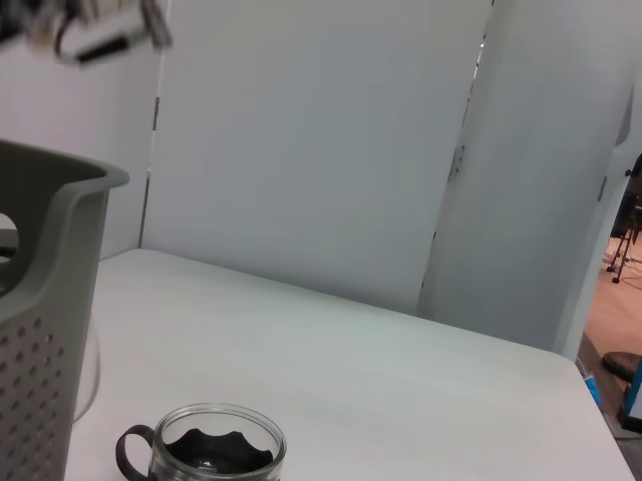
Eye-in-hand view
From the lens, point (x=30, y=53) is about 564 mm away.
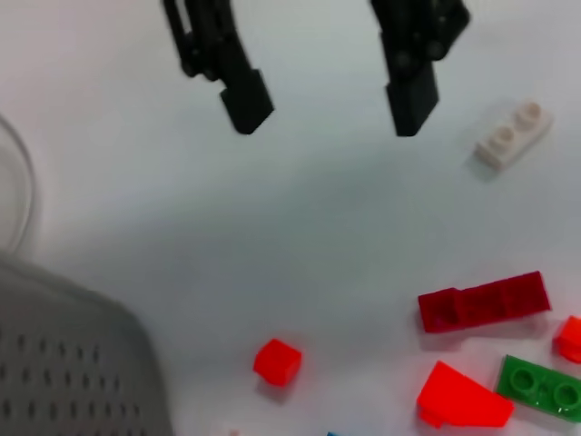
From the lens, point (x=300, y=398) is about 244 mm away.
